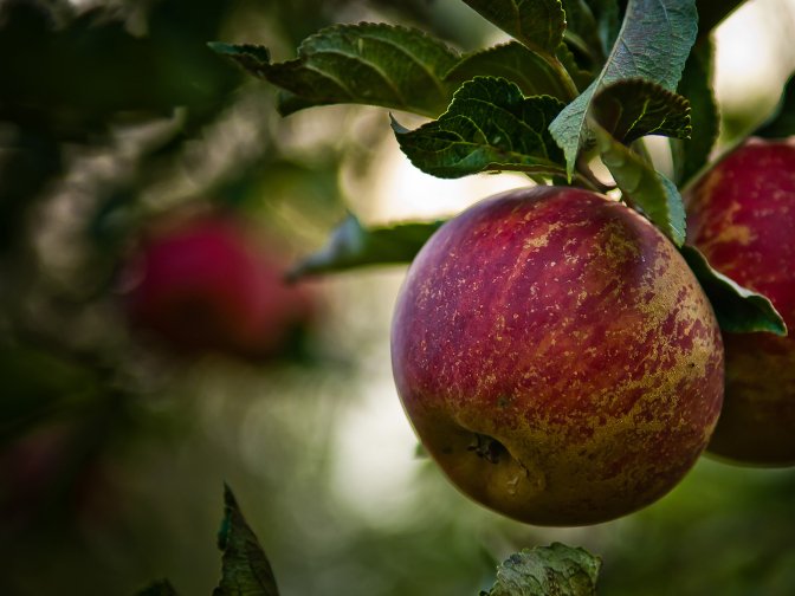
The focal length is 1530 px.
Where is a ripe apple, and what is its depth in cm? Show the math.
Location: (557, 357)
Opposite edges: (458, 215), (657, 497)
Span in pixels = √((657 − 458)² + (497 − 215)²) = 345 px
True span ≈ 6.8 cm
Distance from the camera = focal length × true span / span in pixels = 1530 × 6.8 / 345 = 30.2 cm
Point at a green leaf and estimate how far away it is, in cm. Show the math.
Location: (357, 67)
Opposite edges: (211, 46), (447, 70)
Span in pixels = √((447 − 211)² + (70 − 46)²) = 237 px
True span ≈ 5.0 cm
Distance from the camera = focal length × true span / span in pixels = 1530 × 5.0 / 237 = 32.3 cm
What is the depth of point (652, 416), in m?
0.30
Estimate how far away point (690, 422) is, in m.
0.31
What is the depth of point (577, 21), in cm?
34.7
